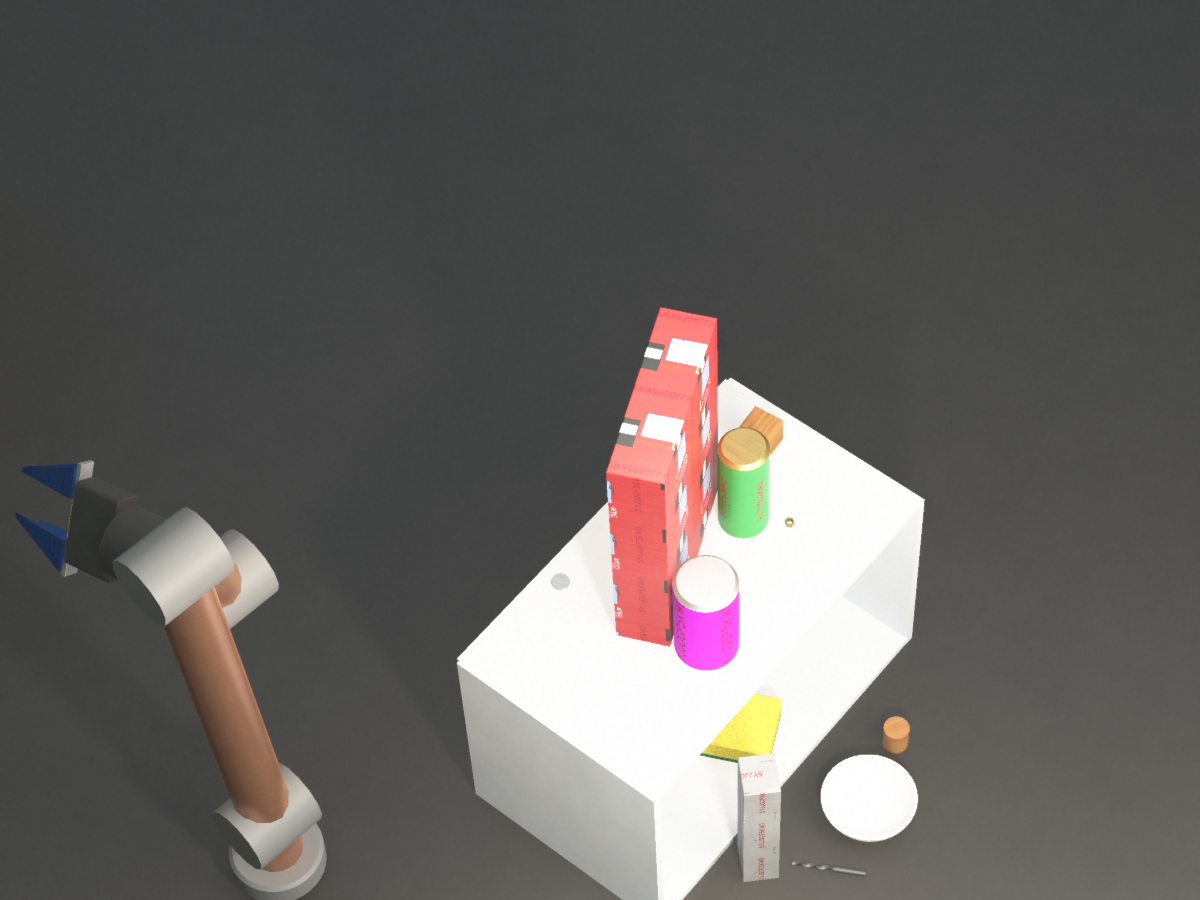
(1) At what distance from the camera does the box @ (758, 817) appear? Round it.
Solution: About 3.2 m.
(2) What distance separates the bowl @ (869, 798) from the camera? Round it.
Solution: About 3.3 m.
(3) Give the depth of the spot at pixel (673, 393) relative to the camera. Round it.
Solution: About 3.0 m.
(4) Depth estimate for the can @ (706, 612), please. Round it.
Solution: About 3.0 m.
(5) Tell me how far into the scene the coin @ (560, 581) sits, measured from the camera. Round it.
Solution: About 3.2 m.
